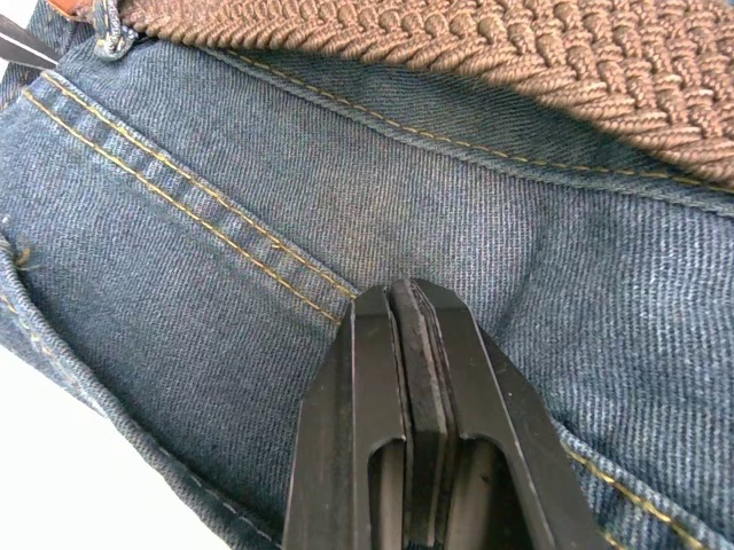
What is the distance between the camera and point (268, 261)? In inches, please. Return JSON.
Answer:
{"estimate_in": 4}
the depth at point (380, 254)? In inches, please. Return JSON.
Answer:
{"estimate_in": 4}
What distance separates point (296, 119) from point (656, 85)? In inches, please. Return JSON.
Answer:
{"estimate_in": 3}
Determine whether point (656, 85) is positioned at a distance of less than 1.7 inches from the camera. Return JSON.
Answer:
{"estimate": false}
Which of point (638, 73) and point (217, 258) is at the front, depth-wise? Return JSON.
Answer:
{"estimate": "point (638, 73)"}
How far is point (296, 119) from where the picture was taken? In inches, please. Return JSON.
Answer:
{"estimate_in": 4}
